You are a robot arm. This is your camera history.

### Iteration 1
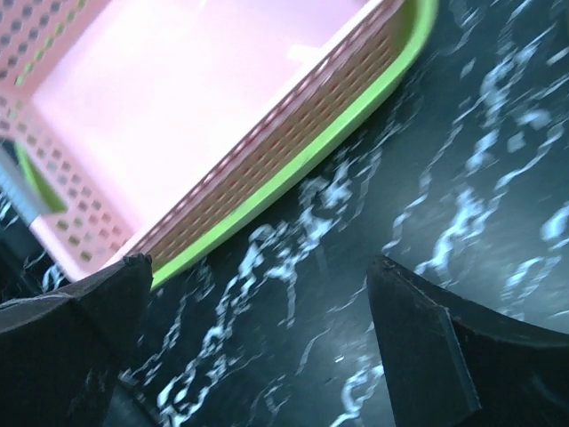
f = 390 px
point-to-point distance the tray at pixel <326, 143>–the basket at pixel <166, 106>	6 inches
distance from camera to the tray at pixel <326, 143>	10 inches
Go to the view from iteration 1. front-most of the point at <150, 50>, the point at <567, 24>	The point at <567, 24>

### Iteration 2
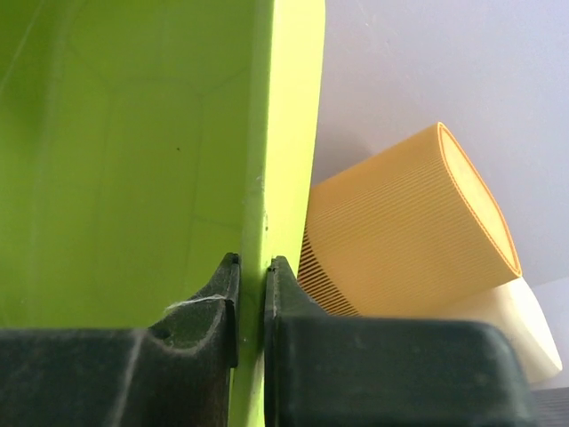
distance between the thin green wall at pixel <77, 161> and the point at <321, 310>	9 inches
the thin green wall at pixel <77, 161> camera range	10 inches
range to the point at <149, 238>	10 inches
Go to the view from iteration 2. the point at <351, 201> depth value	20 inches
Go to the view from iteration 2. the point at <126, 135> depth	10 inches
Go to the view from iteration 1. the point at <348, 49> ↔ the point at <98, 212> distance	9 inches
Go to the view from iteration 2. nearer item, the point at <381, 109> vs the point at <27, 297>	The point at <27, 297>
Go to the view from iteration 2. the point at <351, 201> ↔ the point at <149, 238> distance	13 inches
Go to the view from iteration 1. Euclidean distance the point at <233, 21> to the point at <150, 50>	3 inches
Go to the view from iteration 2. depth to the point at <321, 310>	4 inches
